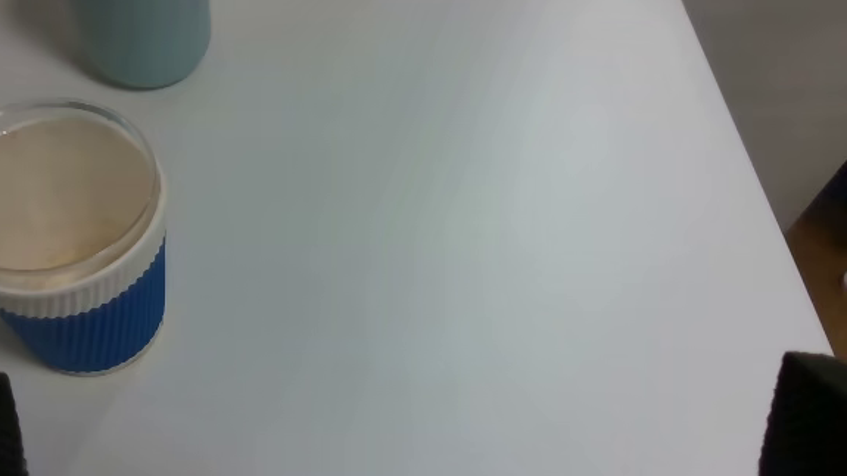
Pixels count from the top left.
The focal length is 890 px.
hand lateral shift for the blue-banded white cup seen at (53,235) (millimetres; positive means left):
116
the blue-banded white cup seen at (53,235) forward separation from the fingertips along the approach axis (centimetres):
21.1
